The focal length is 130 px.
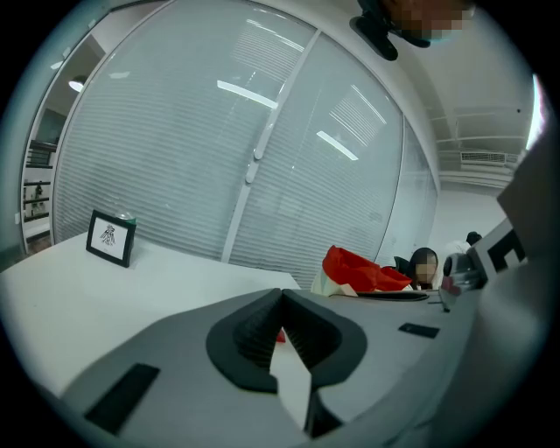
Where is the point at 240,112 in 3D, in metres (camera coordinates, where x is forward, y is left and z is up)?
(0.399, 0.147, 0.412)

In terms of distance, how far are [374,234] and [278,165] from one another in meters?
0.784

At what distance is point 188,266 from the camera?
33.2 centimetres

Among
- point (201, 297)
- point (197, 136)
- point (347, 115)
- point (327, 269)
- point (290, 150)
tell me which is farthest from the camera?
point (347, 115)

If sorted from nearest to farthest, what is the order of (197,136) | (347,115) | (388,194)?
(197,136) → (347,115) → (388,194)

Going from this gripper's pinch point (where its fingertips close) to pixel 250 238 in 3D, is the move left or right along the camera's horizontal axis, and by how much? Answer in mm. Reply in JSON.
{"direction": "left", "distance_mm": 121}

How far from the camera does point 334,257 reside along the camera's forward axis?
0.216 metres

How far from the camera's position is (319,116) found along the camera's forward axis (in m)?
0.506

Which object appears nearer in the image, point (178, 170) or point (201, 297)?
point (201, 297)

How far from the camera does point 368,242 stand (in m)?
0.787

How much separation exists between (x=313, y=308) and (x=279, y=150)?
531 mm

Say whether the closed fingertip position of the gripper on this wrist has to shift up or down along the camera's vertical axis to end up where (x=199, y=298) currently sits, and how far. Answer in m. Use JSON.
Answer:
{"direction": "down", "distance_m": 0.116}

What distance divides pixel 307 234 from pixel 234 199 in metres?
0.351

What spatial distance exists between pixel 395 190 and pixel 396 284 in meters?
1.051

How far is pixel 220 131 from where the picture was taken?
0.395 meters

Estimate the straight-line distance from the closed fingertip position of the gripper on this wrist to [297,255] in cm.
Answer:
50.8

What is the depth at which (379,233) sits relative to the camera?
81.7cm

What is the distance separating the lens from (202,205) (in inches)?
16.82

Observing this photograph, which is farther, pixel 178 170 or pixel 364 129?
pixel 364 129

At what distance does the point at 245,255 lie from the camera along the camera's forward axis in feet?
1.685

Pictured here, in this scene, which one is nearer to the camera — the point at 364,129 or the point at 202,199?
the point at 202,199

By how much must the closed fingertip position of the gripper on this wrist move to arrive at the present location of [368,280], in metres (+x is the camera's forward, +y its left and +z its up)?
(0.043, -0.115, -0.027)

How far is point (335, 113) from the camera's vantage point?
529mm

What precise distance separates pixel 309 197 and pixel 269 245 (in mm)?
269

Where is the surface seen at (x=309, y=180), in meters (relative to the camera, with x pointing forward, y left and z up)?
(0.550, -0.129, 0.181)

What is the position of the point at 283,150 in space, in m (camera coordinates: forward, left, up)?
(0.487, -0.018, 0.284)

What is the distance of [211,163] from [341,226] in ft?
2.179
